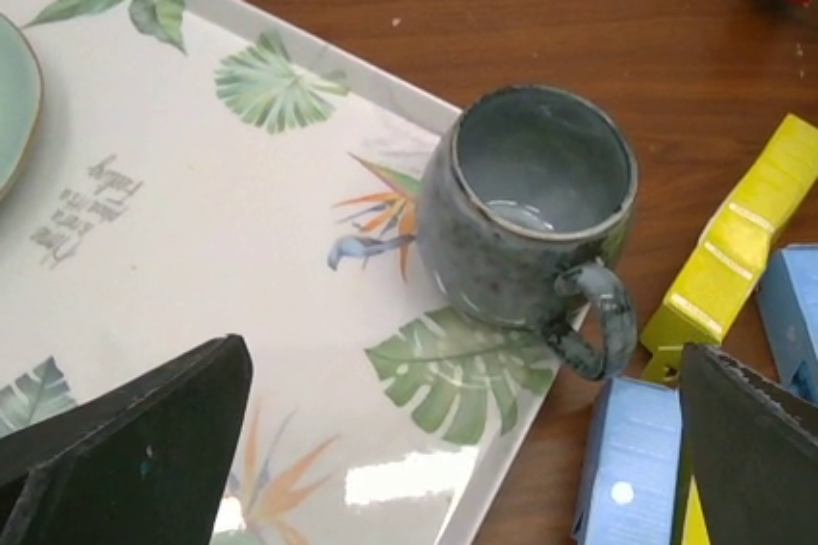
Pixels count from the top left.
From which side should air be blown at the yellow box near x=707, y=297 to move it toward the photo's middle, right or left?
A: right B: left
A
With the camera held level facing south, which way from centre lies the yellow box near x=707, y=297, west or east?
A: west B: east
A
